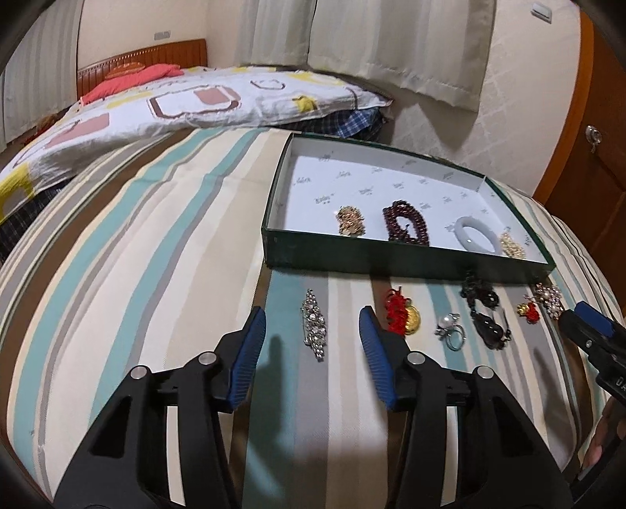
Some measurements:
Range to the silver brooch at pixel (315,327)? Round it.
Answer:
Approx. 0.15 meters
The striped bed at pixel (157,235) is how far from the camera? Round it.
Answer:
Approx. 0.18 meters
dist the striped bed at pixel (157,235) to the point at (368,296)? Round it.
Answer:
Approx. 0.18 meters
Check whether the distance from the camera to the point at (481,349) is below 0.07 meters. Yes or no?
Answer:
No
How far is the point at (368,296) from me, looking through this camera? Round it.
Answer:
Approx. 0.17 meters
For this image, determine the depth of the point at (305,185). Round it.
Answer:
Approx. 0.27 meters
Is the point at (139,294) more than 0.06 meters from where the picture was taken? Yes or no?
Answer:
Yes
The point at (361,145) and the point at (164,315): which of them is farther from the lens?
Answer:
The point at (361,145)
